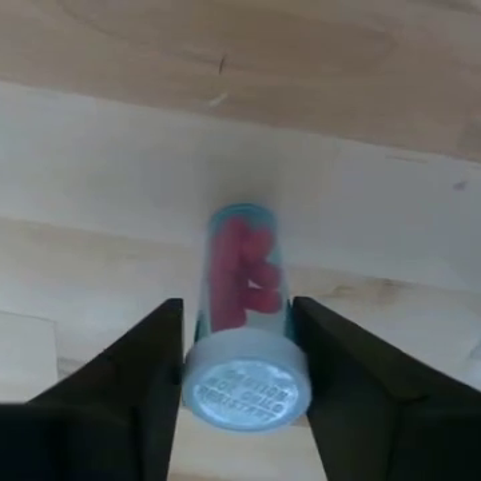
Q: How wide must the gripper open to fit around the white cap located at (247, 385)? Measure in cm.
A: 2.4
